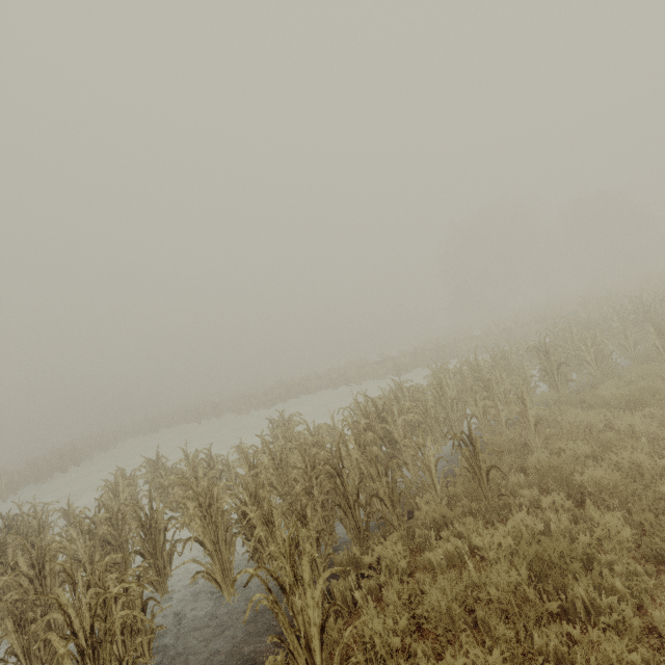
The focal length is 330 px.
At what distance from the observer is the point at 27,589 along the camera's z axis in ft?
16.6

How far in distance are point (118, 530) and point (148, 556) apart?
181cm

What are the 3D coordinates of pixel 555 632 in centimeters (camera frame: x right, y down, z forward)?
(206, 277, 307)

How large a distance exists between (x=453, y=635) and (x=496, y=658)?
1.09m

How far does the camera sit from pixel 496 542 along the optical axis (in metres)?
4.07

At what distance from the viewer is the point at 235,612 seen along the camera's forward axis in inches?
197

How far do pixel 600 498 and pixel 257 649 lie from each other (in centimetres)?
508

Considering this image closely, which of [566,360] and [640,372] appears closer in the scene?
[640,372]

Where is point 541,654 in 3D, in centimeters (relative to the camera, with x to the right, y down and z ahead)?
(187, 288, 297)

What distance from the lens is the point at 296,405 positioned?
26953 mm

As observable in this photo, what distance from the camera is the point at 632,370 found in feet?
28.5

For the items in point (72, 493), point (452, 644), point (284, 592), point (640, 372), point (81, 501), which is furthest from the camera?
point (72, 493)

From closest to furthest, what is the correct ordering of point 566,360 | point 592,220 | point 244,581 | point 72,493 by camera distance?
point 244,581, point 566,360, point 72,493, point 592,220

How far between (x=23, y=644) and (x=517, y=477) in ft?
25.2

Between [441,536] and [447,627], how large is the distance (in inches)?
68.6

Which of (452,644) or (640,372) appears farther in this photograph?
(640,372)

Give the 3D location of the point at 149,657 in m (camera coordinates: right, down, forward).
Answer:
(-2.49, 4.41, 4.51)

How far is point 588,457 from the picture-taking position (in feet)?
19.1

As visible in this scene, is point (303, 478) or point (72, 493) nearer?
point (303, 478)

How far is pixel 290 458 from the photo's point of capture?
679cm
